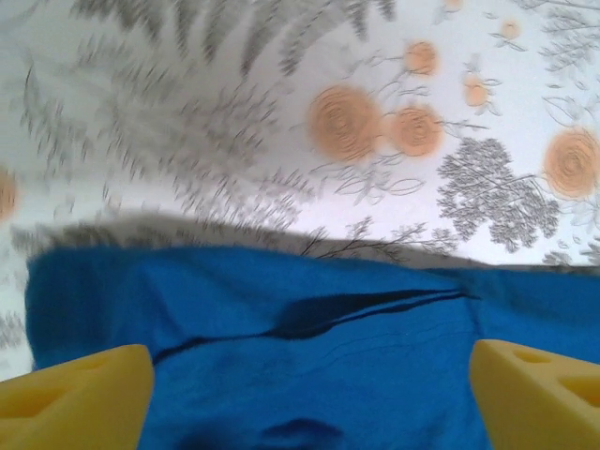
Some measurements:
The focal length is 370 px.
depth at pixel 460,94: 205 millimeters
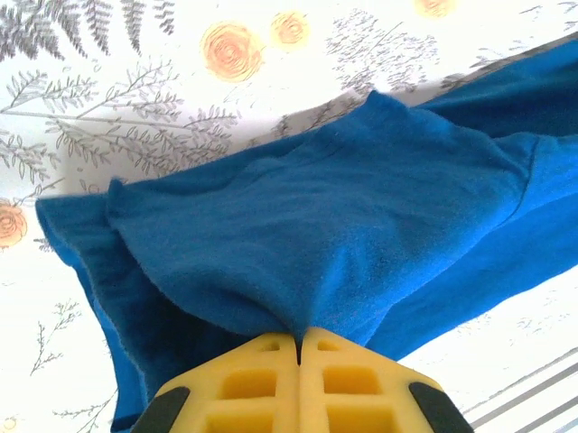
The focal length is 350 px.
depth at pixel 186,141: 223 millimeters
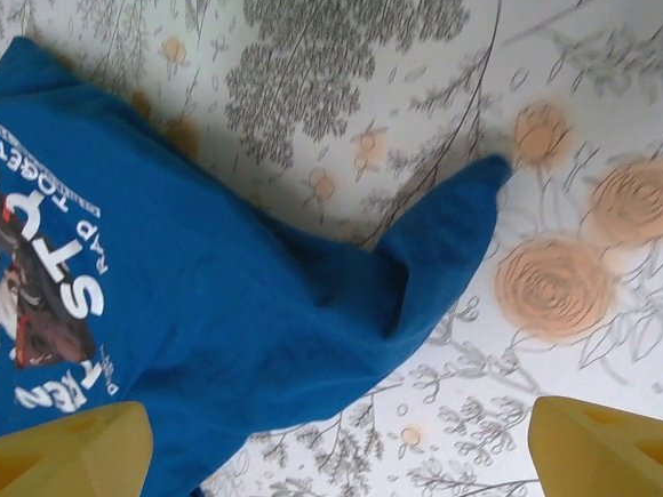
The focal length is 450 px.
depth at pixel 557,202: 156 millimeters
